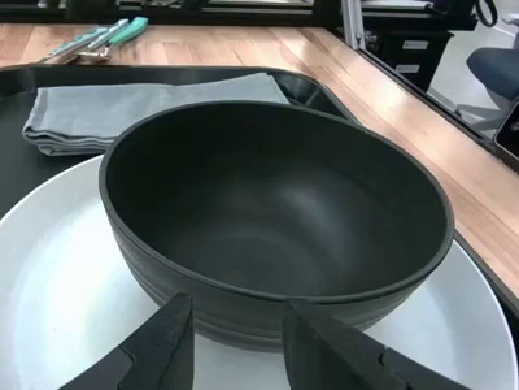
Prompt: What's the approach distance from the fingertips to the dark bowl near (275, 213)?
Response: around 0.141 meters

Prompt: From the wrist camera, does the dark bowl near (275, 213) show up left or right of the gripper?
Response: right

